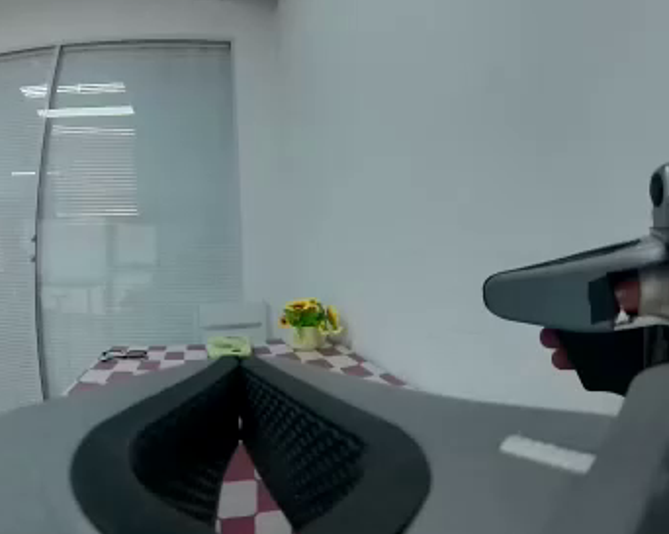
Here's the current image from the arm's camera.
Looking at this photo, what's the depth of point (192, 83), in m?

~1.298 metres

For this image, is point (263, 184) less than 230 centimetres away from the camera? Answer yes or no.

Yes

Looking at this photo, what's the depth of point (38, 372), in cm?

~98.6 centimetres

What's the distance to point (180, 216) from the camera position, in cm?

~130.8 centimetres

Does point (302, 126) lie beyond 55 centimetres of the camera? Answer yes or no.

Yes

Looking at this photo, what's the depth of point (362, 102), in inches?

~32.8 inches

